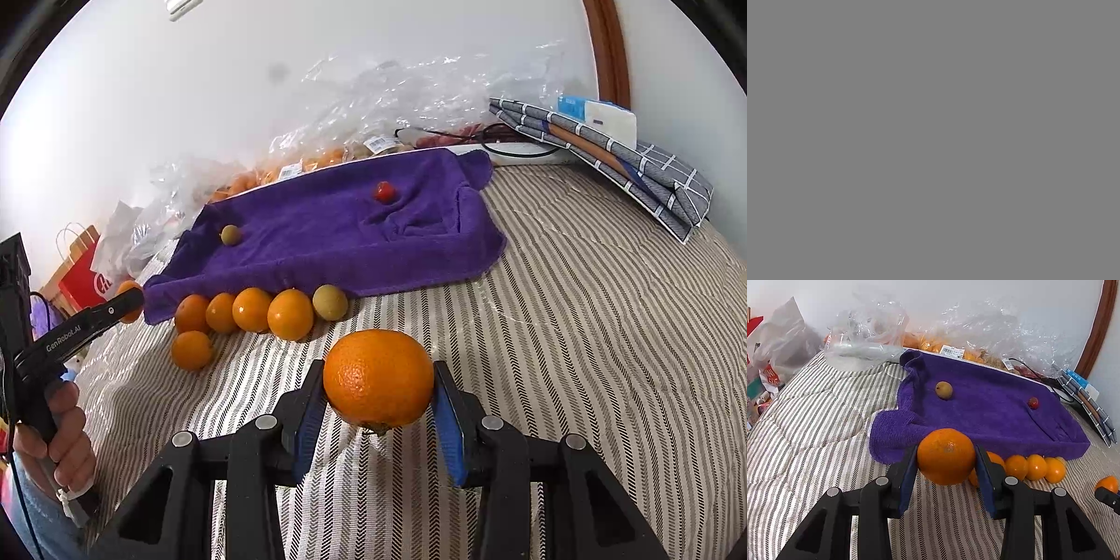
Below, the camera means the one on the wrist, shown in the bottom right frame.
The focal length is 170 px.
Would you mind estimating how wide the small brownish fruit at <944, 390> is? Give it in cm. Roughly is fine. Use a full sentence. The width across the small brownish fruit at <944, 390> works out to 3cm.
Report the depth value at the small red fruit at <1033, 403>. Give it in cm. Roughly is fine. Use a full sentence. Relative to the camera, the small red fruit at <1033, 403> sits at a depth of 32cm.
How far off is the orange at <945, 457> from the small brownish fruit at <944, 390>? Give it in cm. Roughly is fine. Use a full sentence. Taking depth into account, the small brownish fruit at <944, 390> and the orange at <945, 457> are 17cm apart.
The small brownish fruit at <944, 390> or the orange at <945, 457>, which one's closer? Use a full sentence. When the orange at <945, 457> and the small brownish fruit at <944, 390> are compared by distance to the camera, the closer is the orange.
